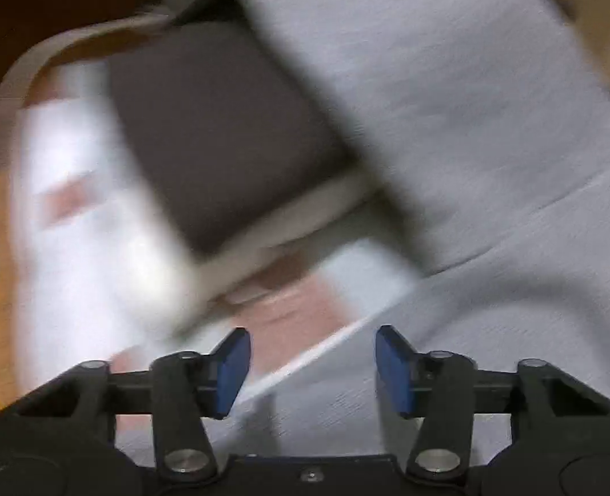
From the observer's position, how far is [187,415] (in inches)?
2.78

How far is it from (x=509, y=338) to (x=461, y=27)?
15.9cm

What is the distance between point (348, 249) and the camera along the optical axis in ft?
0.756

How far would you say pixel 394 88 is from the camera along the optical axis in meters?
0.190

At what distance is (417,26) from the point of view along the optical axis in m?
0.188

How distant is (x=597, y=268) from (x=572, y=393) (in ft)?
0.518

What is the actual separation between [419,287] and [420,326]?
0.073ft

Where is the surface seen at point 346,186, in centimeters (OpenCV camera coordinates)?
(2.4, -3.6, 24.5)

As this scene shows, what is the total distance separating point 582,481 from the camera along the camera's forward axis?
45mm

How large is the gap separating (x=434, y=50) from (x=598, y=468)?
0.641 ft

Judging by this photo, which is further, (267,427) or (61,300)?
(61,300)

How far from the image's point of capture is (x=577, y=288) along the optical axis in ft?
0.619

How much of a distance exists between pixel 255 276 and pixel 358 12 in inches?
5.94

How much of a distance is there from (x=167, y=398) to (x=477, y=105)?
19.7cm

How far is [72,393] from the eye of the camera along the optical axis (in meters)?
0.077

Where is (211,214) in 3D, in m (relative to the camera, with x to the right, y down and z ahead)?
(-0.049, -0.017, 0.216)

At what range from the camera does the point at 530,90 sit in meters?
0.202

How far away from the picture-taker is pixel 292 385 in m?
0.189

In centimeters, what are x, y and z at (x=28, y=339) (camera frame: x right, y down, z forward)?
(-18.2, 6.0, 23.1)

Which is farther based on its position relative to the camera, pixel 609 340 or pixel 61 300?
pixel 61 300
